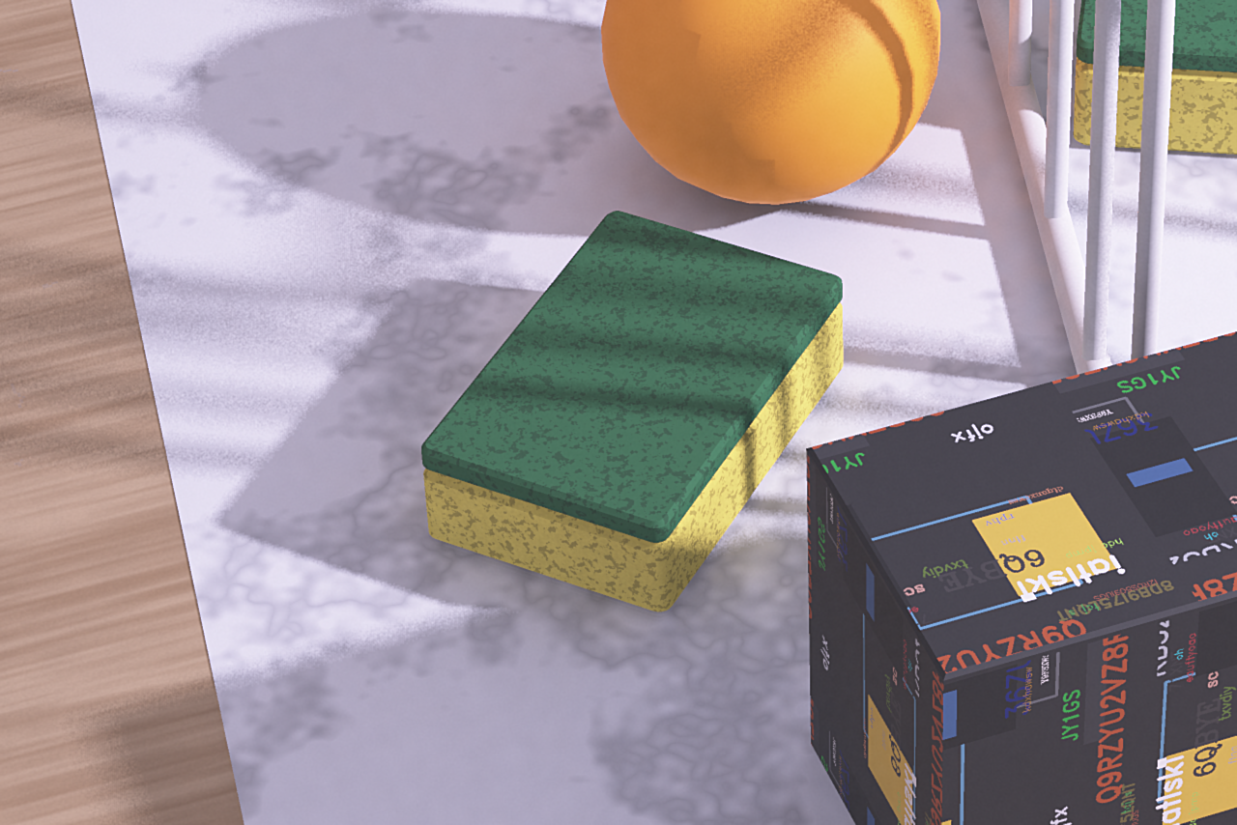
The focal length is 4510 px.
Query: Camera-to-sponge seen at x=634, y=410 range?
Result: 0.929m
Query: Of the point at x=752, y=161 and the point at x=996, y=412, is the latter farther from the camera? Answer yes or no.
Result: no
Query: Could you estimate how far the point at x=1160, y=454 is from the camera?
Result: 0.832m
